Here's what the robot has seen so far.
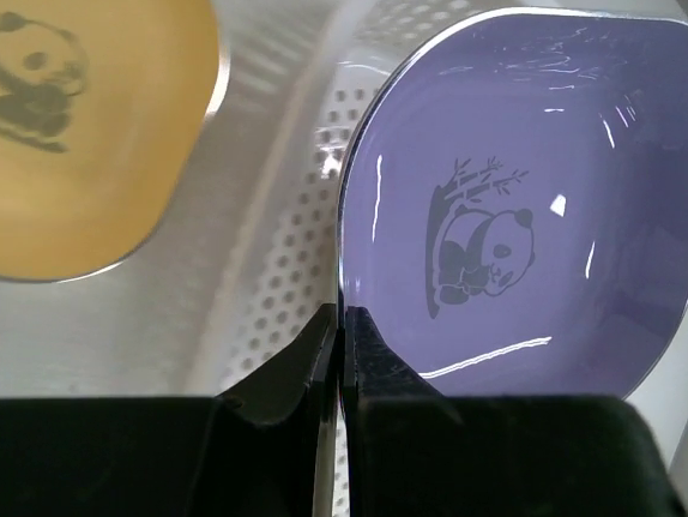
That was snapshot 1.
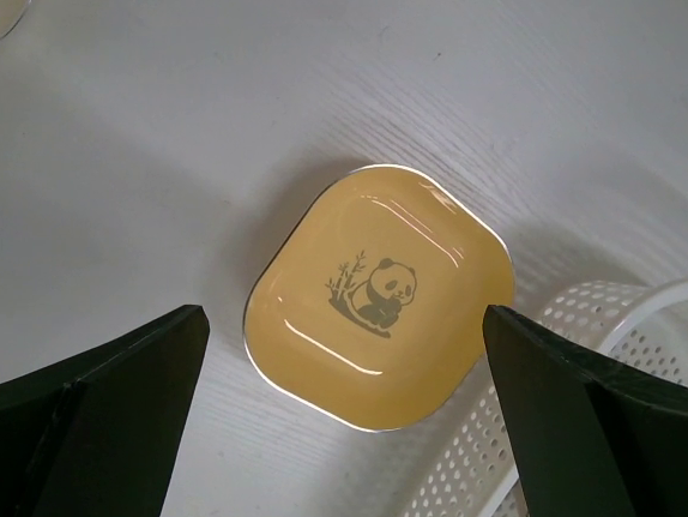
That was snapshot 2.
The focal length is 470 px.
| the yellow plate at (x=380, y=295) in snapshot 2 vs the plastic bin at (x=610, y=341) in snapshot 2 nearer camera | plastic bin |
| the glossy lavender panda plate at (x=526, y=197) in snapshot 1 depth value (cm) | 15.9 |
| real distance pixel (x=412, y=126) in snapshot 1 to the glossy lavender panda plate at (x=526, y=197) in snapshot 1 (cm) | 5.4 |
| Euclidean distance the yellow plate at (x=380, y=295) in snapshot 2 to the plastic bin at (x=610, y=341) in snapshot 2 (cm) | 13.2 |
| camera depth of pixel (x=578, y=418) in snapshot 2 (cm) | 8.6 |
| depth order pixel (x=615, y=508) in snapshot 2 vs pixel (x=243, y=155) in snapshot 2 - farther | pixel (x=243, y=155) in snapshot 2 |
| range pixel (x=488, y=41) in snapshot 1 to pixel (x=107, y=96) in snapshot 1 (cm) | 16.4 |
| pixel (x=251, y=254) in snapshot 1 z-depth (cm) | 24.5 |
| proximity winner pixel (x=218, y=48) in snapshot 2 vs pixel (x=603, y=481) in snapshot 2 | pixel (x=603, y=481) in snapshot 2 |
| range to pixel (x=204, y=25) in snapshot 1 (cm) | 19.1 |
